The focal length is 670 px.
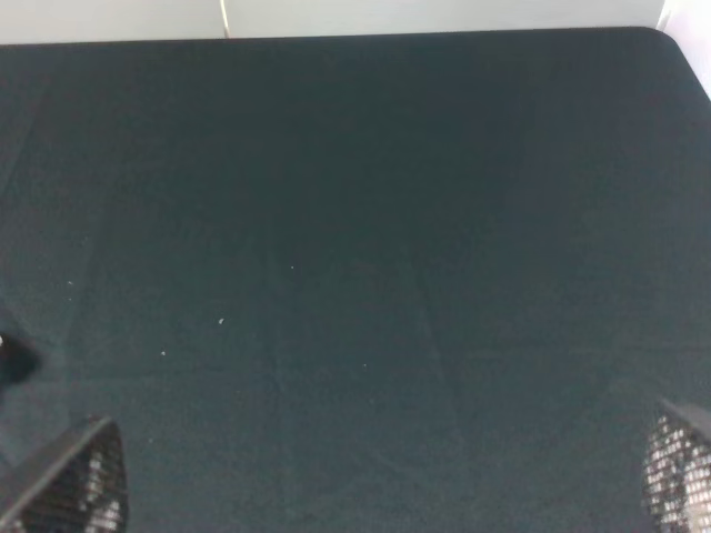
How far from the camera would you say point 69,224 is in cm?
48.4

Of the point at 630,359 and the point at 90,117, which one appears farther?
the point at 90,117

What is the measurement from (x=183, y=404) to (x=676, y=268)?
329 millimetres

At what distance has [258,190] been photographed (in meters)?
0.502

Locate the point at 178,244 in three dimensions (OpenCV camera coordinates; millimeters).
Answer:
(-122, -18, 470)

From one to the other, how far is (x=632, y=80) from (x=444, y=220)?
0.771 feet

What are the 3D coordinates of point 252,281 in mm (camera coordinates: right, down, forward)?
(-67, 7, 449)

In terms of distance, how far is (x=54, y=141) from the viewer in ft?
1.769

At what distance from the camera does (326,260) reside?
460 millimetres

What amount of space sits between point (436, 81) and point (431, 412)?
0.315 metres

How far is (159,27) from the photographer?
611 mm

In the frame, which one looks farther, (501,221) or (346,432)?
(501,221)

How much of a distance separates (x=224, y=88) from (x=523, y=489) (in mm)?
406

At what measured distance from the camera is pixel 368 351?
414 mm

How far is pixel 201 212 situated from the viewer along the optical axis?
48.9 centimetres

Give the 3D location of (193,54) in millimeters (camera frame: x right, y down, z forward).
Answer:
(-144, -196, 611)

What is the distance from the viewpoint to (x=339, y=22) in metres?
0.614

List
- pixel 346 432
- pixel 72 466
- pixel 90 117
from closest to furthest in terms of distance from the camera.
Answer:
pixel 72 466, pixel 346 432, pixel 90 117

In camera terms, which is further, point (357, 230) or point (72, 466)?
point (357, 230)

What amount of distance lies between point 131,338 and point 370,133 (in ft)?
0.809

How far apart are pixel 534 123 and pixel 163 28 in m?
0.341

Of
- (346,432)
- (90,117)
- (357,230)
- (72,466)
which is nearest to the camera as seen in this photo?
(72,466)

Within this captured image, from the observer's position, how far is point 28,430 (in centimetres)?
38.7
